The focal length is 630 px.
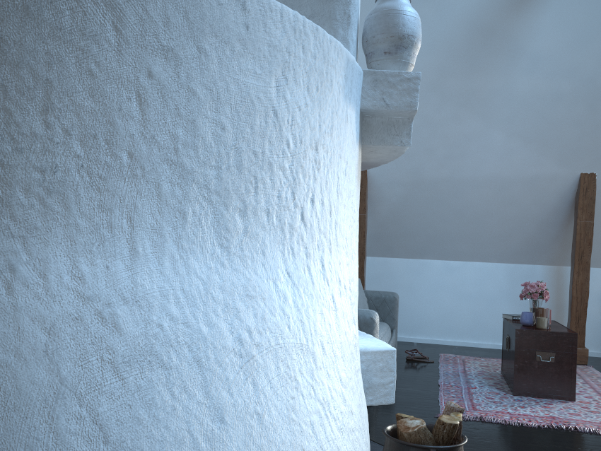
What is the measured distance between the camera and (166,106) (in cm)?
127

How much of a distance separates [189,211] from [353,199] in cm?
79

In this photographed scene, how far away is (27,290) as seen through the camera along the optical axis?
106 cm

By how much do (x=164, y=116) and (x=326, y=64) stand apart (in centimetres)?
59

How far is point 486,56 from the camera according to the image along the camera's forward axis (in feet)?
18.5

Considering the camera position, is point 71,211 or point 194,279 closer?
point 71,211

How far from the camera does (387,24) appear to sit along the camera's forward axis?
2.08 m

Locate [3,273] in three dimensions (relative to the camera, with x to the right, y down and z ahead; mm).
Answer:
(-504, 81, 1051)

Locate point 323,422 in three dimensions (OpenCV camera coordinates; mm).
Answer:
(51, 438, 1393)

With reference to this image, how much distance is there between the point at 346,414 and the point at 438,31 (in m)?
4.70

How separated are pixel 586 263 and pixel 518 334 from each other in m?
2.05

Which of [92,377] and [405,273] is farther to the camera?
[405,273]

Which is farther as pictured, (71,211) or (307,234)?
(307,234)

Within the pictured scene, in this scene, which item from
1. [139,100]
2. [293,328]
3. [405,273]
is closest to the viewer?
[139,100]

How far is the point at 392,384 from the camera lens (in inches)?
90.0

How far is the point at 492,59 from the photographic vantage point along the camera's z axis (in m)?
5.63

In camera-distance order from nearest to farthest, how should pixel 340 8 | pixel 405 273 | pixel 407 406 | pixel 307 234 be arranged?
pixel 307 234
pixel 340 8
pixel 407 406
pixel 405 273

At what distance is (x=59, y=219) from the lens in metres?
1.13

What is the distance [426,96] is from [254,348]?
5.07 meters

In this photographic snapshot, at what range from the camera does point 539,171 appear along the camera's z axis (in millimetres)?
6232

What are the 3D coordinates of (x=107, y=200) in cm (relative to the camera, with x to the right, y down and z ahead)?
(-37, -5, 119)

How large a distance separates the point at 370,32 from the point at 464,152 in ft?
14.4

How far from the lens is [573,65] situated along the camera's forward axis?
18.1ft
